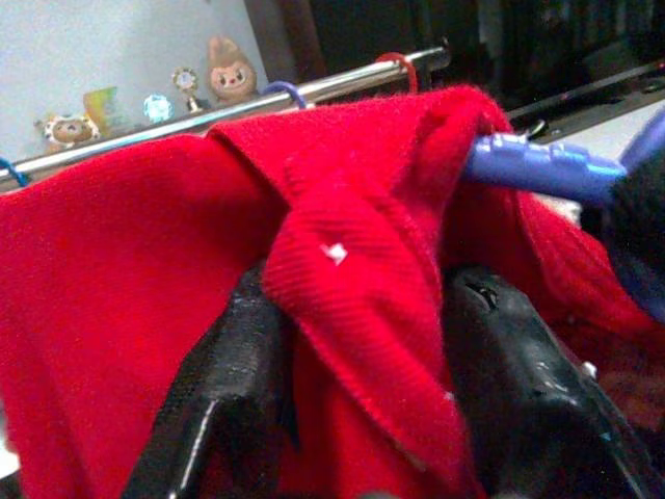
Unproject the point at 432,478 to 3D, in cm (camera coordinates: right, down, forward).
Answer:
(1.5, 3.6, 6.7)

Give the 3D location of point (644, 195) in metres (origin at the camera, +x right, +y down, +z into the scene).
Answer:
(0.045, -0.008, 0.061)

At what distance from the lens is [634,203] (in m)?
0.063

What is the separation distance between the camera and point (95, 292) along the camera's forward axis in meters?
0.093

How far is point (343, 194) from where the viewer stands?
0.224ft

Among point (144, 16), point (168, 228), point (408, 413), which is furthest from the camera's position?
point (144, 16)

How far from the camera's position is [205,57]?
93.5 cm

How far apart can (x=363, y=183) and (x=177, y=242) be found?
45 mm

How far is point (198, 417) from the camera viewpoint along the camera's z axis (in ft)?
0.187

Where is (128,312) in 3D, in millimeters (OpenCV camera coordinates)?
(-46, 14, 94)

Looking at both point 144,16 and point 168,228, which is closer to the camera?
point 168,228

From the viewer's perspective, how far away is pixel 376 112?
76 mm

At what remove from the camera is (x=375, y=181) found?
0.070m

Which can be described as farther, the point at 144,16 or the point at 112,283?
the point at 144,16

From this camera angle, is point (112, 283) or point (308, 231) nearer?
point (308, 231)

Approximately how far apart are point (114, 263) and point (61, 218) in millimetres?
14

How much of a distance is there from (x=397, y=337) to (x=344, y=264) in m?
0.013

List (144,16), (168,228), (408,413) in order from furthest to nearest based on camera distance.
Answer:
1. (144,16)
2. (168,228)
3. (408,413)

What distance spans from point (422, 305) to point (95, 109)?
3.407 feet

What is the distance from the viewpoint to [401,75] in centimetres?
46.2

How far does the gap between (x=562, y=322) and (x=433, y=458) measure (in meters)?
0.053

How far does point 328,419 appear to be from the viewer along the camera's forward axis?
0.074 m

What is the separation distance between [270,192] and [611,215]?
0.059 m
